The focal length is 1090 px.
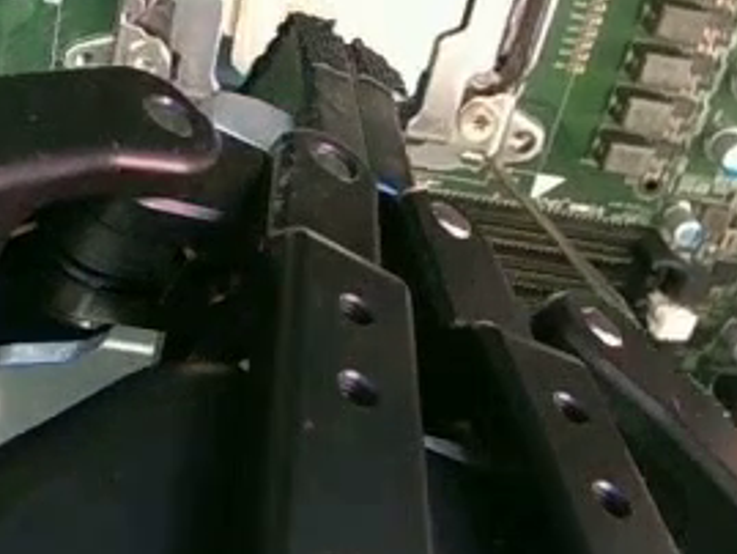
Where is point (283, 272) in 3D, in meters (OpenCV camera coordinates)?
(-0.007, 0.000, 0.095)

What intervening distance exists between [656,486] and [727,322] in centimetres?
17.0

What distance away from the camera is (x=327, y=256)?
9.9 cm

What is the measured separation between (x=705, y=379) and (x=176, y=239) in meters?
0.201

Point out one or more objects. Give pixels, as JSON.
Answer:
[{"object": "thin metal lever rod", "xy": [560, 242]}]

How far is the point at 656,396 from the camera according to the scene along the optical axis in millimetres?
115

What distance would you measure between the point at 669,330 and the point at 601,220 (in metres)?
0.028

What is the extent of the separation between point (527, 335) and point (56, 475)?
0.182 ft

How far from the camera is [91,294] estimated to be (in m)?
0.106

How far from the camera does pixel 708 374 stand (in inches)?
11.01

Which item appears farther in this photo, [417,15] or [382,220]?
[417,15]

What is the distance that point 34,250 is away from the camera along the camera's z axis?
104 millimetres

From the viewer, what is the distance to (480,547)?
0.086 m

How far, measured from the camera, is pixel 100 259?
0.105m

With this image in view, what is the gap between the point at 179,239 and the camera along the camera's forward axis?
10.9cm

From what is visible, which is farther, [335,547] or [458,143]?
[458,143]

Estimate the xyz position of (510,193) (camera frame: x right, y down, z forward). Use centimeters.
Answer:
(3.1, -1.9, 24.3)

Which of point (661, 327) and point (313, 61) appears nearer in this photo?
point (313, 61)
